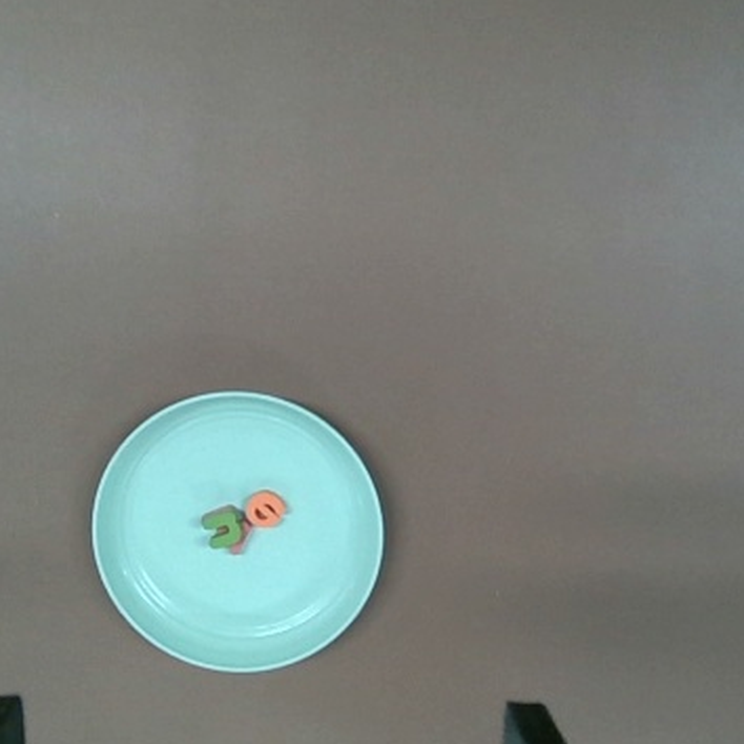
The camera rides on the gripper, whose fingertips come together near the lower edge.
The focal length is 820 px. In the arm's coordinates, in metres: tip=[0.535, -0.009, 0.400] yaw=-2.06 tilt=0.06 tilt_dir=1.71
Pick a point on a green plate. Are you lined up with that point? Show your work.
Green plate: pixel (162, 579)
Where the gripper would land: (330, 426)
Error right in the image ~ -0.121 m
Error up in the image ~ -0.112 m
Image right, in the arm's axes = (cos(yaw), sin(yaw)) = (cos(-2.06), sin(-2.06)) = (-0.470, -0.883)
Image up, in the arm's axes = (-sin(yaw), cos(yaw)) = (0.883, -0.470)
Move = error right * image right + error up * image up = -0.121 * (-0.470, -0.883) + (-0.112) * (0.883, -0.470) = (-0.042, 0.159) m
Goal = tip + move = (0.535, -0.009) + (-0.042, 0.159) = (0.493, 0.150) m
Length of the move = sqrt((-0.042)**2 + 0.159**2) = 0.164 m
Lined up (within 0.02 m)? 0.164 >= 0.02, so no
